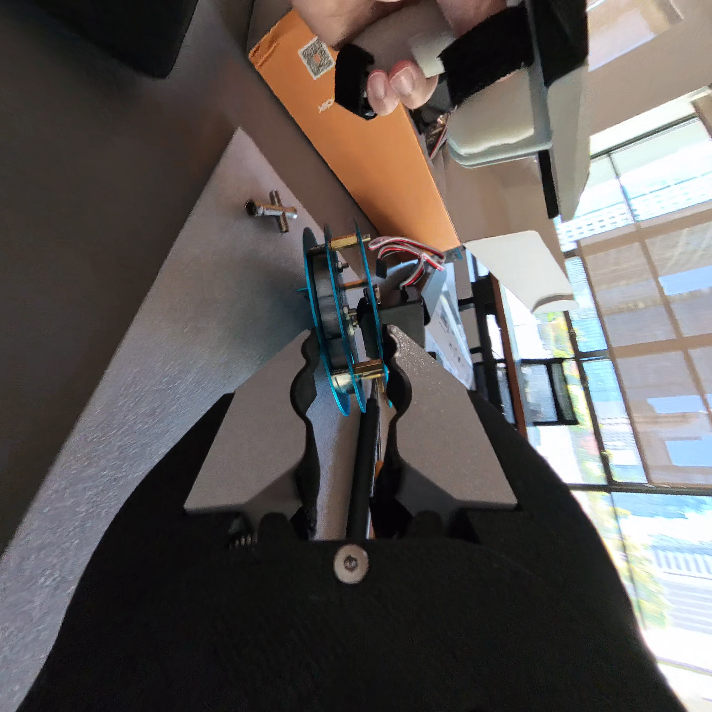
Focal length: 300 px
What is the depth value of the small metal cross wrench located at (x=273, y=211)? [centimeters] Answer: 20 centimeters or so.
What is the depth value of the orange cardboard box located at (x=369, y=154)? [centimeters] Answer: 28 centimeters or so.
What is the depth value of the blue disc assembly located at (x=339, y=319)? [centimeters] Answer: 14 centimeters or so.
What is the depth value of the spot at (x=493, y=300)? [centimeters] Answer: 146 centimeters or so.
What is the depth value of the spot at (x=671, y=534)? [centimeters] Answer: 241 centimeters or so.
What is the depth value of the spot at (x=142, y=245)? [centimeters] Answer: 13 centimeters or so.
